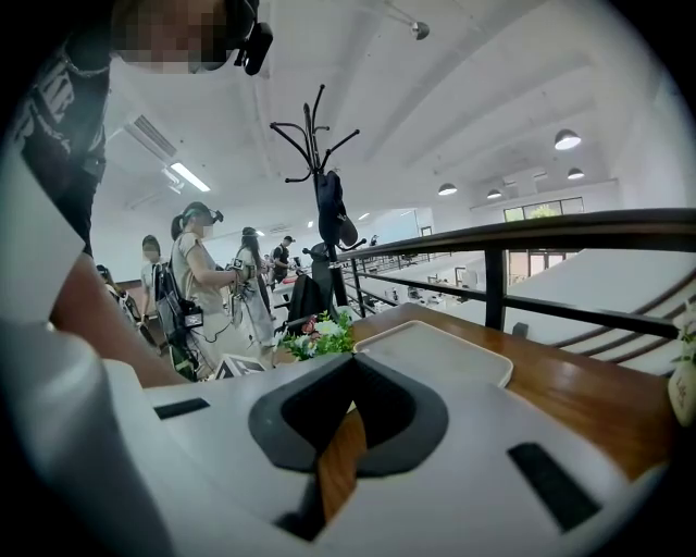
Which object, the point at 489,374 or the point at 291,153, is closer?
the point at 489,374

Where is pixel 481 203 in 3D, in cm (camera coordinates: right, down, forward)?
(458.3, -252.0, 470.3)

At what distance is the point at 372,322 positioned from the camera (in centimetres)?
62.7

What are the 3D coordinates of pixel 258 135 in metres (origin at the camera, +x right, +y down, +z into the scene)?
(-1.628, -2.420, 2.113)

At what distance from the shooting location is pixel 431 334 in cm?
42.7

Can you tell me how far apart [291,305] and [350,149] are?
393.1 centimetres

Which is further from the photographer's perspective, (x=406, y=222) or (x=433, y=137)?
(x=406, y=222)

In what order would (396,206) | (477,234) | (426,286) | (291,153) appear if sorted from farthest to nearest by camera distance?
(396,206) → (291,153) → (426,286) → (477,234)

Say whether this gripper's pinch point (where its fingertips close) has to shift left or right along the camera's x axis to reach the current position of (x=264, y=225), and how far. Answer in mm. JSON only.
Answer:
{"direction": "left", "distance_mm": 2340}

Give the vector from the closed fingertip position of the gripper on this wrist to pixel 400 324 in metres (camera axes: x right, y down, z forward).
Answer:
(0.178, 0.122, 0.446)

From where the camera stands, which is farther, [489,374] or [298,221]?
[298,221]

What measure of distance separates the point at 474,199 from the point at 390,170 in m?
3.21

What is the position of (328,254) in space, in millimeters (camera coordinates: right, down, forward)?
(-89, -81, 629)

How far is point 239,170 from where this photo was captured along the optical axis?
2.94 m

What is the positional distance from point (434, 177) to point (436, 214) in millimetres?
1186

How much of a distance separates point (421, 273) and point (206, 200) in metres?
6.57

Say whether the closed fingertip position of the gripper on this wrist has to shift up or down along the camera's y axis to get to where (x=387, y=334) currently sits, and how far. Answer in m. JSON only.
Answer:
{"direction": "down", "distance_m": 0.126}

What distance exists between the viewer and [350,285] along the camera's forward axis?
7.006 feet

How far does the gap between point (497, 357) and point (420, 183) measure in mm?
5448

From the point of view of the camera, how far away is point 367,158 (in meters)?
3.92

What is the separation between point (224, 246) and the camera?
3.88m

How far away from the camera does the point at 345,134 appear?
287.3 centimetres

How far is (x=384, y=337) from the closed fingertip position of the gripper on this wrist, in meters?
0.40

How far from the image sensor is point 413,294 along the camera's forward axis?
18.268 feet

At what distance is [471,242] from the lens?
46.7cm

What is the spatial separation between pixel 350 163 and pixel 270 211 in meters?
2.48

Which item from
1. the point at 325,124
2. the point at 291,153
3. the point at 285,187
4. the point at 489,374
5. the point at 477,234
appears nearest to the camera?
the point at 489,374
